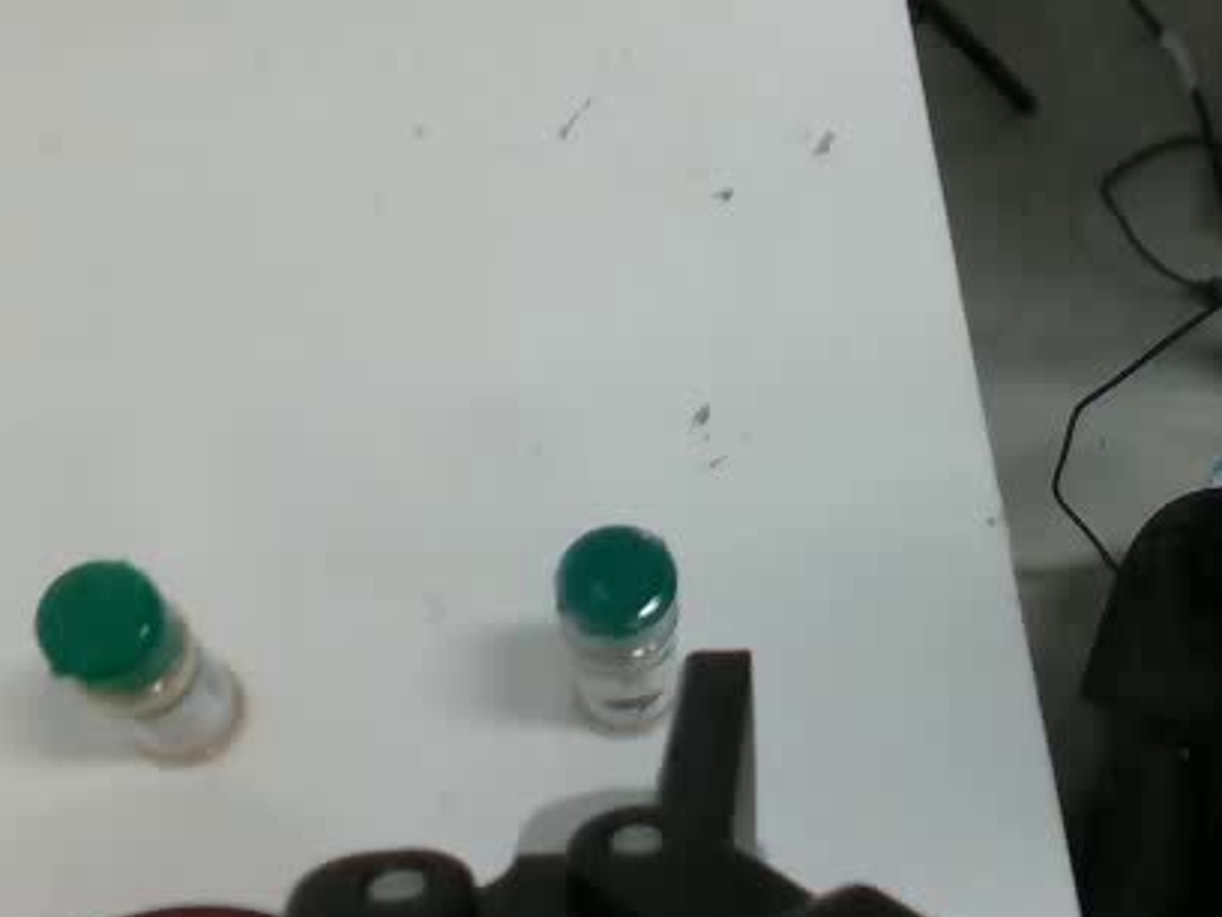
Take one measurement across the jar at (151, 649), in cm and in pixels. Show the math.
Actual size ≈ 3.7 cm
Edges: (96, 705), (181, 620)
Size in pixels = sqrt((181 - 96)^2 + (705 - 620)^2) = 120 px
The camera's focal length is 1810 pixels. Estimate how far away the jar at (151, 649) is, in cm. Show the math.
Distance from the camera = focal length * actual size / size in pixels = 1810 * 3.7 / 120 = 55.8 cm
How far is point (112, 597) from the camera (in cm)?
53.9
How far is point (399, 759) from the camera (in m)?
0.630
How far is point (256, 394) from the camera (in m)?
0.682
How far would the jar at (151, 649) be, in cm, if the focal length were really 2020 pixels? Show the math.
Distance from the camera = focal length * actual size / size in pixels = 2020 * 3.7 / 120 = 62.3 cm
